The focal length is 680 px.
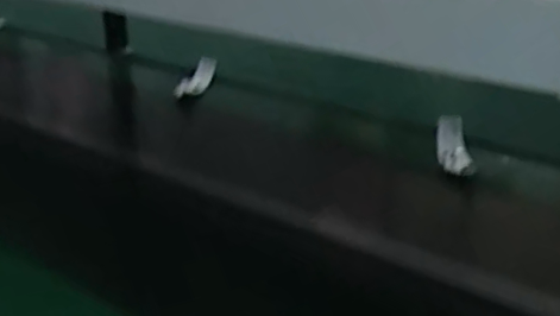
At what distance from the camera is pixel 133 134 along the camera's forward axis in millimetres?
2002

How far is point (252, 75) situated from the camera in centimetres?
160.6

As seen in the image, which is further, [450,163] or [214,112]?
[214,112]

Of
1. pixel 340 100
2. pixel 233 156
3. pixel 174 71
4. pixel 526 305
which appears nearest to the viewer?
pixel 526 305

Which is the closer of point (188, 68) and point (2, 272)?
point (2, 272)

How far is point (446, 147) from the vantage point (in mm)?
1223

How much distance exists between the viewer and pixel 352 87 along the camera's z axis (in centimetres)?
155.1

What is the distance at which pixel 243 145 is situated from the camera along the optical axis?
1.888 metres

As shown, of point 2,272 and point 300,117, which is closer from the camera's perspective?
point 2,272

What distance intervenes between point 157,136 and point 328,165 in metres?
0.502

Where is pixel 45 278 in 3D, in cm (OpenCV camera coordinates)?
(-39.3, 20.2, 119.1)

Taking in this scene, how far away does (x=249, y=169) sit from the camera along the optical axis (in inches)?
78.28

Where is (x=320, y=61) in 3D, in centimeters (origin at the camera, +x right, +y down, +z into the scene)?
(8.9, -21.5, 149.2)

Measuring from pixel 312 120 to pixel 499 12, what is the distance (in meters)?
1.437

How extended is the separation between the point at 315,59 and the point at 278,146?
0.420 m

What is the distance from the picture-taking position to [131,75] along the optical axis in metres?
1.841

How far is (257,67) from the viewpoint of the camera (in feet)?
5.180

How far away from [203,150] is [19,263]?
2.635 ft

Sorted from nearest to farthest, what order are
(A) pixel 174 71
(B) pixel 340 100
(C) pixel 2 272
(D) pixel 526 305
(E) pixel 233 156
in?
(D) pixel 526 305 < (C) pixel 2 272 < (B) pixel 340 100 < (A) pixel 174 71 < (E) pixel 233 156

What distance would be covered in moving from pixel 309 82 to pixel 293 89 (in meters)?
0.055

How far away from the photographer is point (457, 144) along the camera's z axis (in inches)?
47.94

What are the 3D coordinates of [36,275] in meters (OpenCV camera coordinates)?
(-0.414, 0.199, 1.207)

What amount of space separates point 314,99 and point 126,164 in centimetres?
52.6
